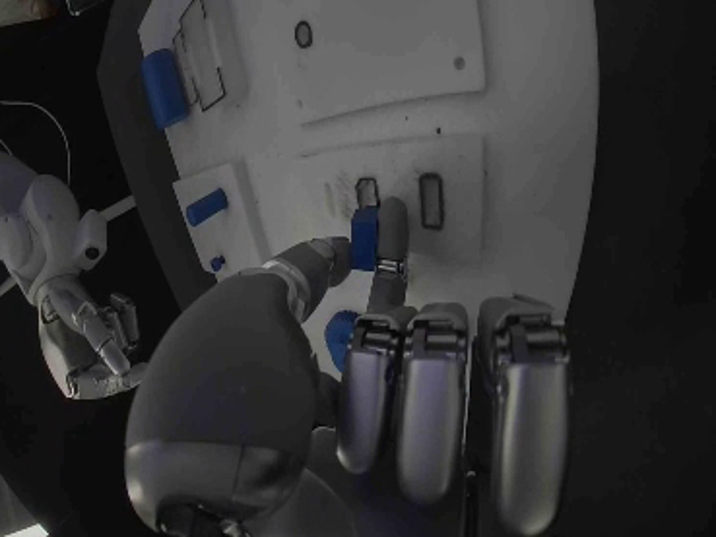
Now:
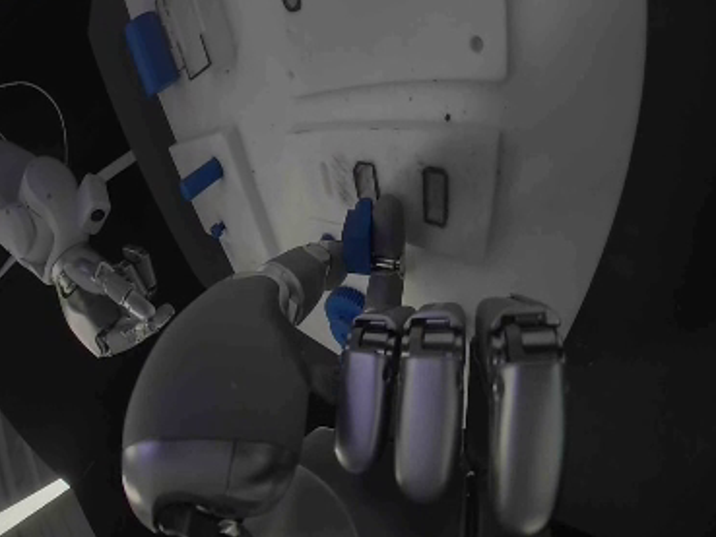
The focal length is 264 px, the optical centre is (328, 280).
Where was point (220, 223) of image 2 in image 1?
[219, 257]
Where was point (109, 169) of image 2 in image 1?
[110, 211]
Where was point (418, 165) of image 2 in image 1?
[414, 174]
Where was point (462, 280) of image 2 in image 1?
[459, 284]
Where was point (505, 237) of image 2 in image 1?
[496, 234]
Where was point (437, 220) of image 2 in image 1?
[434, 224]
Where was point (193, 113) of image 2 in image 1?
[200, 147]
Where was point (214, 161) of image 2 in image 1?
[219, 192]
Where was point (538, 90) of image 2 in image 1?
[512, 96]
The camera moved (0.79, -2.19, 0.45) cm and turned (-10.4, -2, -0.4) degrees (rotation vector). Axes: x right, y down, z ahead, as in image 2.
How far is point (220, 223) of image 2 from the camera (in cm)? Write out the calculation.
Match in image 1: (219, 257)
Lens distortion: too large to triangulate
Estimated depth ≈ 26.2 cm
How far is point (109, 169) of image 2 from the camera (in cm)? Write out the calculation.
Match in image 1: (110, 211)
Lens distortion: too large to triangulate
Estimated depth ≈ 96.1 cm
